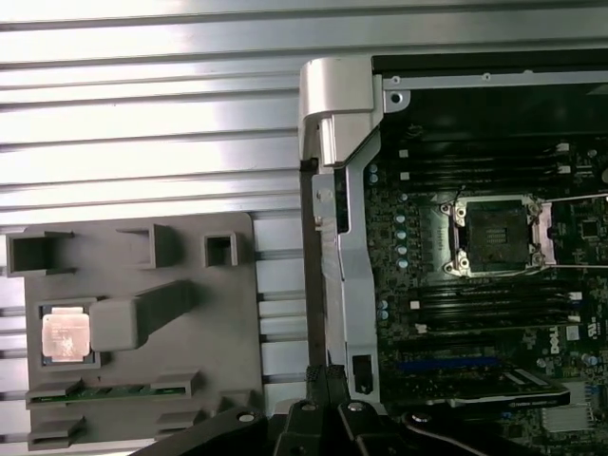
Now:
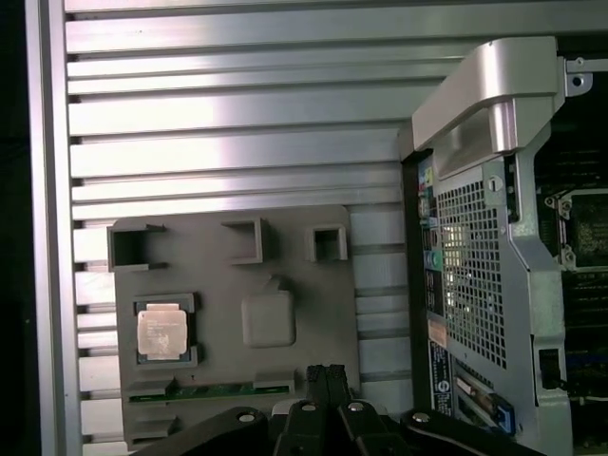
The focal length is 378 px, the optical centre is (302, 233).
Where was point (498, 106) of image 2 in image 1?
[323, 122]
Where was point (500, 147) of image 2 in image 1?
[326, 161]
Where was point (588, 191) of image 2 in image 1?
[483, 198]
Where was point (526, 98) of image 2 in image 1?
[345, 114]
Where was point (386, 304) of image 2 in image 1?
[288, 308]
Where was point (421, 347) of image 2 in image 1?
[318, 350]
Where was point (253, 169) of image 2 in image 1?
[160, 177]
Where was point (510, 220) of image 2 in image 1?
[340, 231]
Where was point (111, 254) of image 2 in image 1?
[10, 260]
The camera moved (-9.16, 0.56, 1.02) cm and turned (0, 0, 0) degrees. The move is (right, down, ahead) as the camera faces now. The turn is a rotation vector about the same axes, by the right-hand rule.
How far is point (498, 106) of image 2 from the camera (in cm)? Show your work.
In image 1: (323, 122)
Lens distortion: small
Without the rotation = (323, 122) rotated by (0, 0, 0) degrees = (323, 122)
Shift in x = 323 − 498 = -175 px
Pixels from centre = 323 − 302 = 21 px
Depth = (focal length × move right − pixels from centre × move ahead) / shift = (378 × (-9.16) − 21 × 1.02) / (-175) = (-3462.48 − 21.42) / (-175) = -3483.9 / (-175) = 19.9 cm
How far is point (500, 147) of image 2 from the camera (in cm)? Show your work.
In image 1: (326, 161)
Lens distortion: small
Without the rotation = (326, 161) rotated by (0, 0, 0) degrees = (326, 161)
Shift in x = 326 − 500 = -174 px
Pixels from centre = 326 − 302 = 24 px
Depth = (focal length × move right − pixels from centre × move ahead) / shift = (378 × (-9.16) − 24 × 1.02) / (-174) = (-3462.48 − 24.48) / (-174) = -3486.96 / (-174) = 20.0 cm
